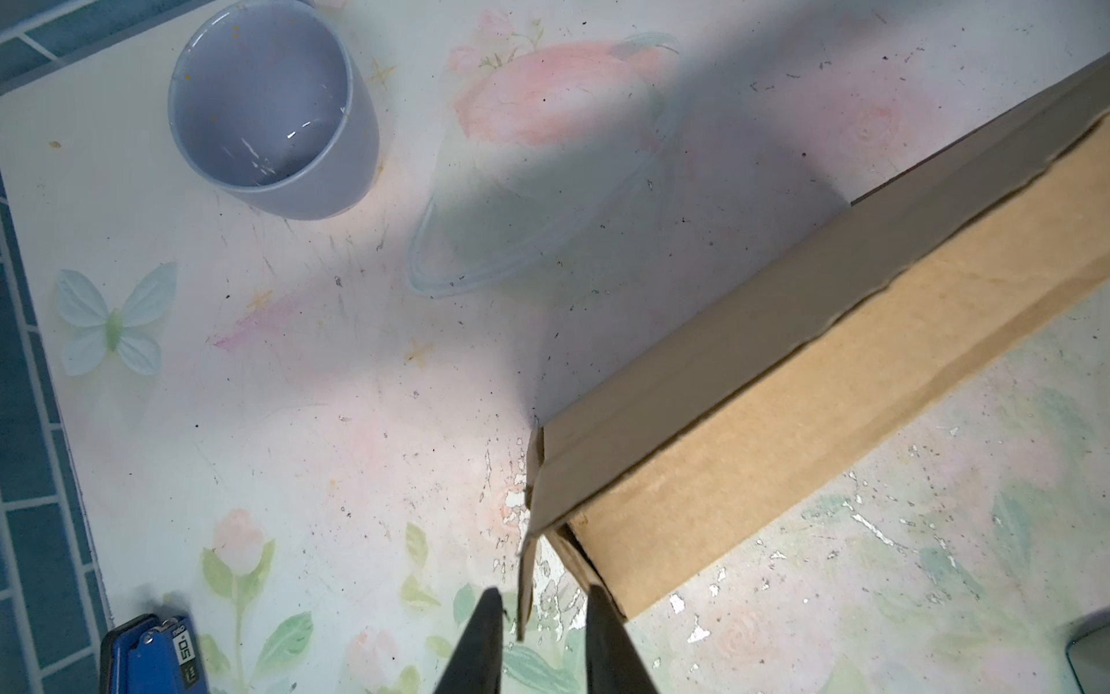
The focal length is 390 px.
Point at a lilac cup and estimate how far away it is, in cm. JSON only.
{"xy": [269, 113], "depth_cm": 30.1}
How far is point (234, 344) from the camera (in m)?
0.307
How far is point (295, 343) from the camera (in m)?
0.305
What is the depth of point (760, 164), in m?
0.300
